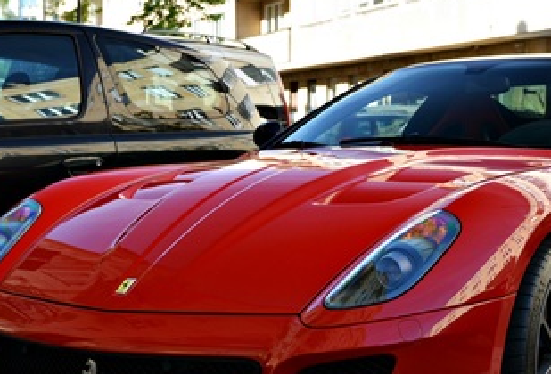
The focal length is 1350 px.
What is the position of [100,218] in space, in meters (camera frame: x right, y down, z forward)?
(-0.56, 0.10, 4.39)

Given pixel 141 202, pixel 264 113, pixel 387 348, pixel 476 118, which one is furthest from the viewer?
pixel 264 113

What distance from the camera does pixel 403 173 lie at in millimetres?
4360

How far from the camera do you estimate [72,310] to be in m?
3.89

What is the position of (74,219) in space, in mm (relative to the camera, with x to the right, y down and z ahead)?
(-661, 108, 4463)

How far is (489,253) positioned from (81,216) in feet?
4.70

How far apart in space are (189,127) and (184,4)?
4821 cm

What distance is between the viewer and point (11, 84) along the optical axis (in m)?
6.84

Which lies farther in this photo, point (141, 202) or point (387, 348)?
point (141, 202)

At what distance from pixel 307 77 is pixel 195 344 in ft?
164

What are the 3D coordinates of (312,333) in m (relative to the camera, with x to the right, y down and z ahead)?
(0.10, 0.39, 3.56)

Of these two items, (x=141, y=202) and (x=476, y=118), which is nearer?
(x=141, y=202)

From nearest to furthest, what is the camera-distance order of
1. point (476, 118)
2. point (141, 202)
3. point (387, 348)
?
point (387, 348) → point (141, 202) → point (476, 118)

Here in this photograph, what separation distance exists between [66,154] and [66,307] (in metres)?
2.86

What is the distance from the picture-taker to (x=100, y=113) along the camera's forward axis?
272 inches

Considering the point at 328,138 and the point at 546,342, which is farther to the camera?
the point at 328,138

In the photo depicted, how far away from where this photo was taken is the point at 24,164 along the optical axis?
6.59 m

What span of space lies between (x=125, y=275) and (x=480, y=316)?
103cm

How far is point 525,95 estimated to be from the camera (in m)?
5.24

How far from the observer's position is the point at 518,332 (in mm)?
3791

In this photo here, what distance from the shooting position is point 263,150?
17.9 ft

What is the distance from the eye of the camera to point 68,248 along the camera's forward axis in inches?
167

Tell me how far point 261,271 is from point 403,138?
1581 millimetres
